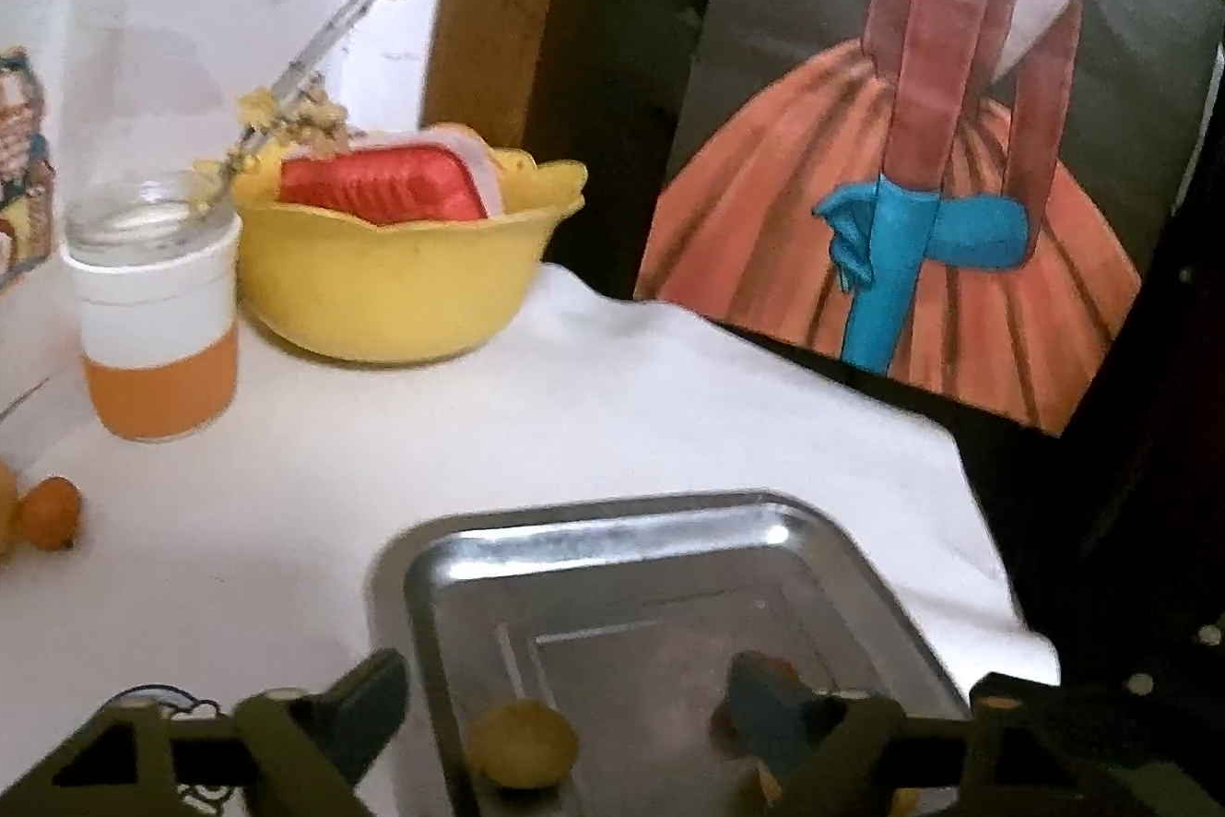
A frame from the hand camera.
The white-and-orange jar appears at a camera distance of 22.4 cm.
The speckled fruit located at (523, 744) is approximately 3.3 cm in width.
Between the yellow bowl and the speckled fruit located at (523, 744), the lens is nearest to the speckled fruit.
